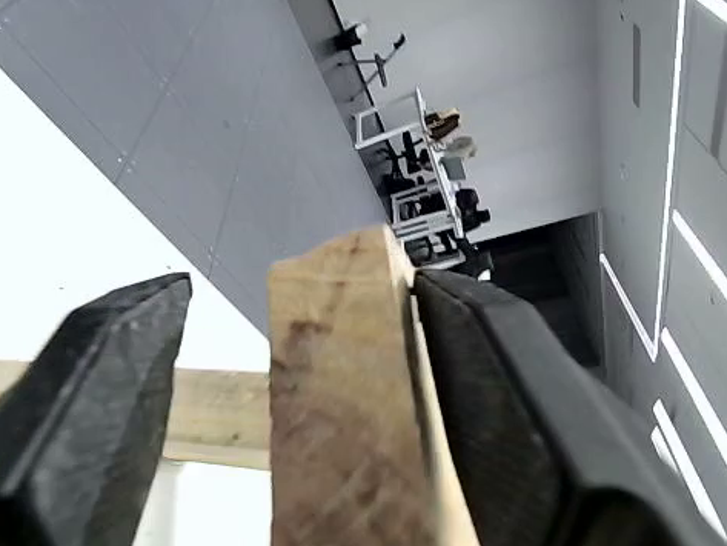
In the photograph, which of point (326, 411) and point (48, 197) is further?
point (48, 197)

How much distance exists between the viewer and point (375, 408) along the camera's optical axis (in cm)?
8.2

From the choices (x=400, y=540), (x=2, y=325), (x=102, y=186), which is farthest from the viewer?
(x=102, y=186)

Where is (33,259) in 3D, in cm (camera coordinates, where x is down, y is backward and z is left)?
(-0.8, -25.9, 19.4)

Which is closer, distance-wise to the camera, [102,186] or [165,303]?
[165,303]

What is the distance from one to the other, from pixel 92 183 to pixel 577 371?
1.105 ft

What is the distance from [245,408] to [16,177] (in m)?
0.242

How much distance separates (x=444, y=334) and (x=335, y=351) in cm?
2.1

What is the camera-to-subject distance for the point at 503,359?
2.60 inches

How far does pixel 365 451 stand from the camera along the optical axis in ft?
0.259

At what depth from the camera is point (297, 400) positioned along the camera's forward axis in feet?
0.286

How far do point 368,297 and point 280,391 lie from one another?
0.025m

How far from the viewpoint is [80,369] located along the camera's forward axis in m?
0.059

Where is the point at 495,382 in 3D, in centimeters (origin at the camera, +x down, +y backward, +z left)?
(1.5, -6.7, -1.8)

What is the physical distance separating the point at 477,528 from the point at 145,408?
5.5 centimetres

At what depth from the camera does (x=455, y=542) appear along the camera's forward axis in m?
0.076

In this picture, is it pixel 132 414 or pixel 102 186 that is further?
pixel 102 186

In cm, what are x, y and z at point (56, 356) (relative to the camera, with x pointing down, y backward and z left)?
(1.1, -6.1, 4.2)

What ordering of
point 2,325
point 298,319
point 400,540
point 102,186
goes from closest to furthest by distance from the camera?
point 400,540
point 298,319
point 2,325
point 102,186

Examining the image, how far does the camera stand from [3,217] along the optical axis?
0.248m

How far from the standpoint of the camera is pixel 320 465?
0.080 metres

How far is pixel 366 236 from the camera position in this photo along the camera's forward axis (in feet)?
0.327
